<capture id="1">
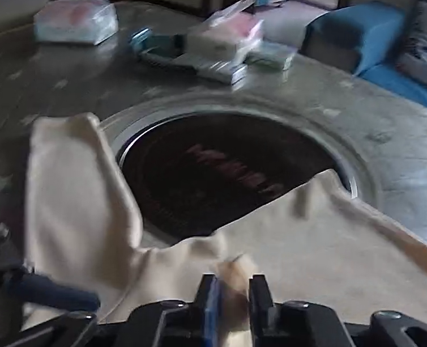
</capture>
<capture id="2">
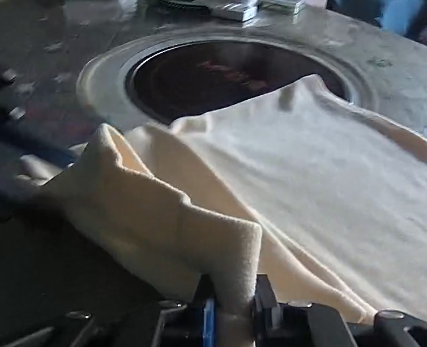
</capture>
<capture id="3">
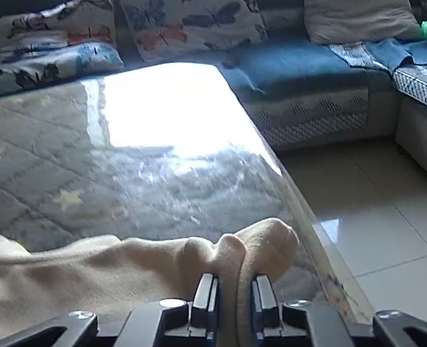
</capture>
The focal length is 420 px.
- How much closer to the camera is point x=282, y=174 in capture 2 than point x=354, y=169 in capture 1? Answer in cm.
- 13.3 centimeters
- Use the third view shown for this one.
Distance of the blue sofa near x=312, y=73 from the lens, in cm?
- 147.2 centimeters
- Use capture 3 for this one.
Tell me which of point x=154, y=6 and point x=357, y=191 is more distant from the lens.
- Point x=154, y=6
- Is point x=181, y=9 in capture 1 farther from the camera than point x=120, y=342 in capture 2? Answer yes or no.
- Yes
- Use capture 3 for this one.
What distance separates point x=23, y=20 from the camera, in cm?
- 165.8 centimeters
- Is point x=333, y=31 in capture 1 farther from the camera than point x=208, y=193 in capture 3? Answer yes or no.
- Yes
